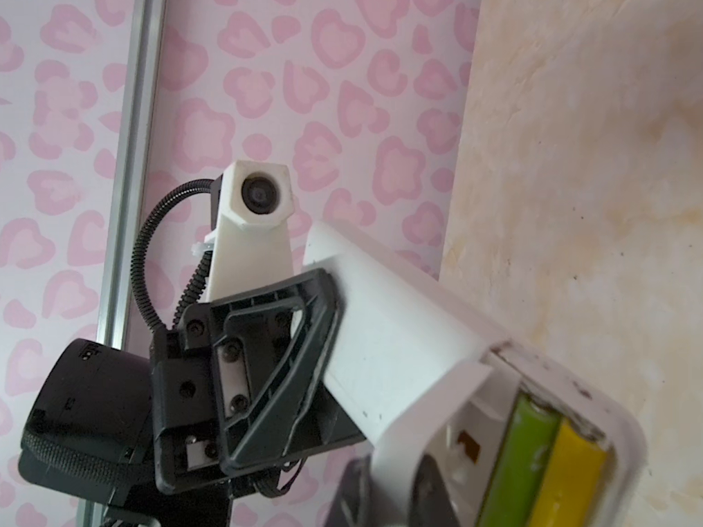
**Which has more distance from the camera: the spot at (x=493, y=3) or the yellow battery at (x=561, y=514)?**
spot at (x=493, y=3)

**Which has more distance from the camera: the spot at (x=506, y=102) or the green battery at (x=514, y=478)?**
spot at (x=506, y=102)

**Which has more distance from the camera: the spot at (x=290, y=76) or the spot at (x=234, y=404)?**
spot at (x=290, y=76)

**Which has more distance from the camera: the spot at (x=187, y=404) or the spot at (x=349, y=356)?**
spot at (x=187, y=404)

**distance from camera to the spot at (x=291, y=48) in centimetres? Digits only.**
60.0

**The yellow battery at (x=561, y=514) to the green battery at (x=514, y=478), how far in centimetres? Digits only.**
1.1

